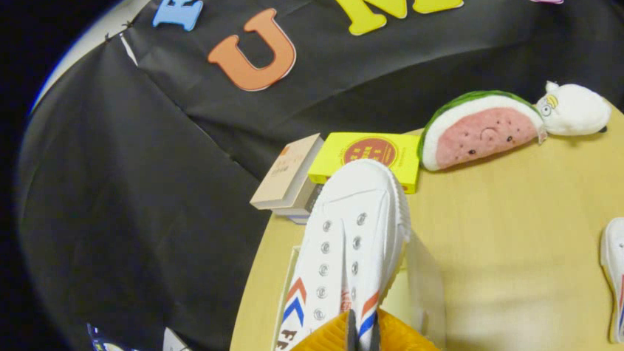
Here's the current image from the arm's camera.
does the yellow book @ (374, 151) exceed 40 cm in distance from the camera Yes
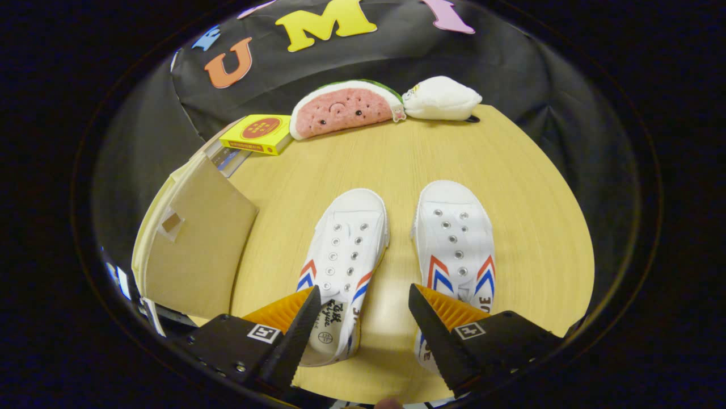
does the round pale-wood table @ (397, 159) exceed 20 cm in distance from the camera Yes
